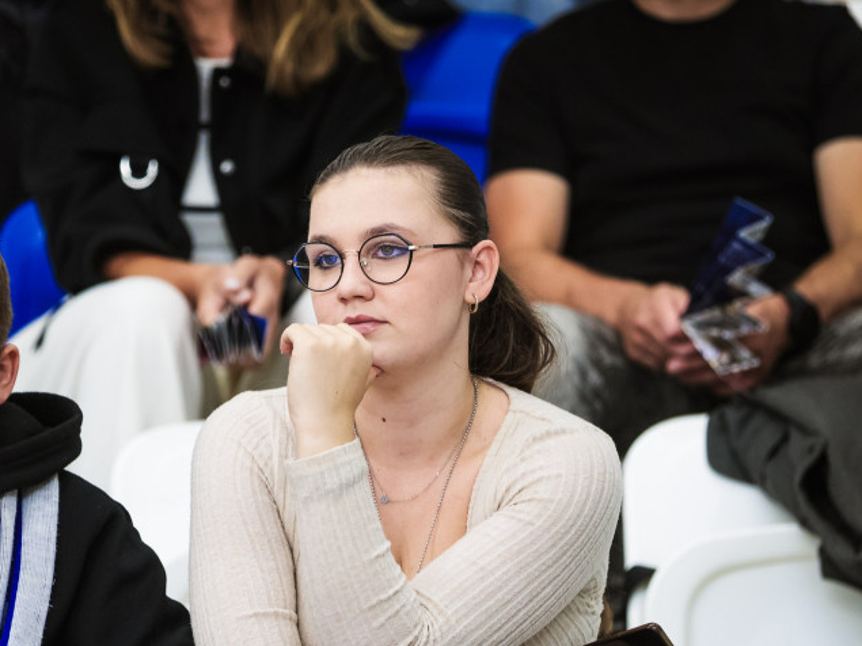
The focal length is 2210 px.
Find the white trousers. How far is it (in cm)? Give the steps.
Pixel: (126, 363)
Edge pixels: (18, 377), (312, 319)
Size in pixels = sqrt((312 - 18)**2 + (377 - 319)**2) = 300 px
Actual size ~ 34.6 cm
Depth = focal length * actual size / size in pixels = 2210 * 34.6 / 300 = 254.9 cm
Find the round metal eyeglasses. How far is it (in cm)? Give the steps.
Pixel: (371, 261)
Edge pixels: (288, 266), (474, 244)
Size in pixels = sqrt((474 - 288)**2 + (266 - 244)**2) = 187 px
Actual size ~ 16.0 cm
Depth = focal length * actual size / size in pixels = 2210 * 16.0 / 187 = 189.1 cm
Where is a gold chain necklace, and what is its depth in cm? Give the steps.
Pixel: (424, 487)
Edge pixels: (413, 574), (478, 380)
Size in pixels = sqrt((478 - 413)**2 + (574 - 380)**2) = 205 px
Actual size ~ 18.1 cm
Depth = focal length * actual size / size in pixels = 2210 * 18.1 / 205 = 195.1 cm
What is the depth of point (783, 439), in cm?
232.1
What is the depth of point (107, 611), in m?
1.902
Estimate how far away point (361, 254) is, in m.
1.884
